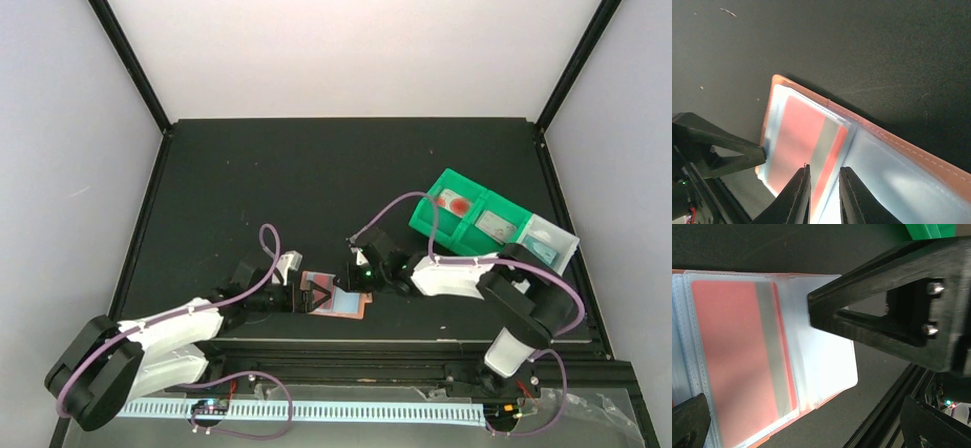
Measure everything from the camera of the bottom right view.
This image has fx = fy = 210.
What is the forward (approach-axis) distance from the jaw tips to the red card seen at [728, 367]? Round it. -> 2 cm from the fingertips.
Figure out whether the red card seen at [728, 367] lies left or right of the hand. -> Left, as far as I can tell.
